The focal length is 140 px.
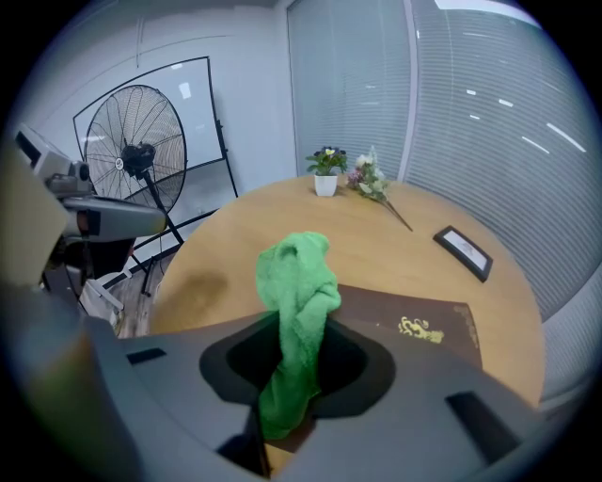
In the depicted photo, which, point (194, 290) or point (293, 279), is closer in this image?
point (293, 279)

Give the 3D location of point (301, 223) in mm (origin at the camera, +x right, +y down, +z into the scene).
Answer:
(-3, -44, 321)

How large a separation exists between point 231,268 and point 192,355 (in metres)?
0.201

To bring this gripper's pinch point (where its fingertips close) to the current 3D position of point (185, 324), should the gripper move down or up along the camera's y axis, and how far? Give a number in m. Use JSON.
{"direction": "down", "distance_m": 0.061}

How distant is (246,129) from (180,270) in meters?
1.373

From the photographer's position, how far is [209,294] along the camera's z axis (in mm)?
189

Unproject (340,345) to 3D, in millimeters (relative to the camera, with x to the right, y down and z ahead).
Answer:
(20, 56, 67)

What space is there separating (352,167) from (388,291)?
90.0cm

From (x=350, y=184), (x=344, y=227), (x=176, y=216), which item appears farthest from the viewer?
(x=176, y=216)

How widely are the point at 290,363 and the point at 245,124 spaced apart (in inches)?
61.05

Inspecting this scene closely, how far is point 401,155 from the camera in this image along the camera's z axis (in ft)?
1.853

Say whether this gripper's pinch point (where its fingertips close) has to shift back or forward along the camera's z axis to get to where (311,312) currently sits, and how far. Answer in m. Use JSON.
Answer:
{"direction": "back", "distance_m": 0.019}

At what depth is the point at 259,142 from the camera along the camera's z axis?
1146 mm

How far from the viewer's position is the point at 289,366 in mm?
85

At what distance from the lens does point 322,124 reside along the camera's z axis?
0.879 metres

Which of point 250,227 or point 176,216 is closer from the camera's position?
point 250,227

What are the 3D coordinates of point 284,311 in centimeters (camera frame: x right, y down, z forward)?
(-1.3, 4.9, 9.6)

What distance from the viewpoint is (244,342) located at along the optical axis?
0.197 feet

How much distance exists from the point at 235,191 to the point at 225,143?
45.9cm

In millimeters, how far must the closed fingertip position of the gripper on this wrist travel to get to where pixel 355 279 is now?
130

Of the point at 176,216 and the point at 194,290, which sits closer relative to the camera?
the point at 194,290

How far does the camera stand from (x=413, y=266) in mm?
212

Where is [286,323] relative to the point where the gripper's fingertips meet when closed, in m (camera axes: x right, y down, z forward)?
(-0.005, 0.004, -0.014)

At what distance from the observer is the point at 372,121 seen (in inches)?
23.25

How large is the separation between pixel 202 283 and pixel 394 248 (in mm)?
353

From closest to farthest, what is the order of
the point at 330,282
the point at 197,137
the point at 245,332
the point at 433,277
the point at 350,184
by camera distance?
the point at 245,332 < the point at 330,282 < the point at 433,277 < the point at 350,184 < the point at 197,137

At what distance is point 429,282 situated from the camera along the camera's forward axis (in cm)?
18.4
